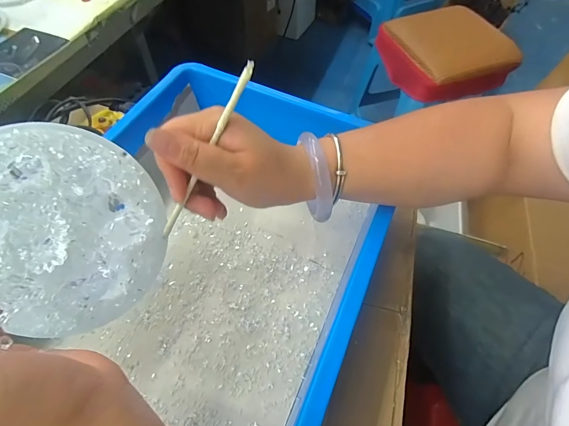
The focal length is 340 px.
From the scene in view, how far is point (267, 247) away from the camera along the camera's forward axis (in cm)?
36.4

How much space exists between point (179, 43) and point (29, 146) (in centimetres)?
152.0

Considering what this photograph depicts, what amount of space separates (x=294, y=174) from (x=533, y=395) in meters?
0.330

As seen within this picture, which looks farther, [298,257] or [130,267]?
[298,257]

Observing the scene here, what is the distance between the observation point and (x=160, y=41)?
57.58 inches

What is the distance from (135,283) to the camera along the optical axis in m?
0.224

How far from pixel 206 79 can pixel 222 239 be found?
0.181 meters

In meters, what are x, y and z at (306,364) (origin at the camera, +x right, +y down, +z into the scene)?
(0.020, 0.134, 0.299)

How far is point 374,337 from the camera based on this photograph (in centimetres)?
32.2

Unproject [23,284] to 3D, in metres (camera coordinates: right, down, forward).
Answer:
(-0.153, 0.042, 0.200)

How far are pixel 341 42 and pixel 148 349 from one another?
1852mm

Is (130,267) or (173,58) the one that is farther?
(173,58)

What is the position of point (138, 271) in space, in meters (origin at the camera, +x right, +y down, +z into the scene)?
(-0.096, 0.038, 0.223)

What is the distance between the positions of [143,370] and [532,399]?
1.198 ft

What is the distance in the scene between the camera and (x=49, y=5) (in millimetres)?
486

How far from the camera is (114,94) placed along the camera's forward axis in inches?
32.95

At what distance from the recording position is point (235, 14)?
58.84 inches

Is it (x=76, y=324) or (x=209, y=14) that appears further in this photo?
(x=209, y=14)

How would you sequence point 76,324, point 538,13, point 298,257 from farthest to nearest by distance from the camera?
point 538,13
point 298,257
point 76,324

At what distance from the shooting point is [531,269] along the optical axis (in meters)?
0.643

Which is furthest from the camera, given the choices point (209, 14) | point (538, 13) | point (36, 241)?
point (538, 13)

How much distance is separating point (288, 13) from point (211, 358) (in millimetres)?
1703

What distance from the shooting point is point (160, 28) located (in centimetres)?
142.8
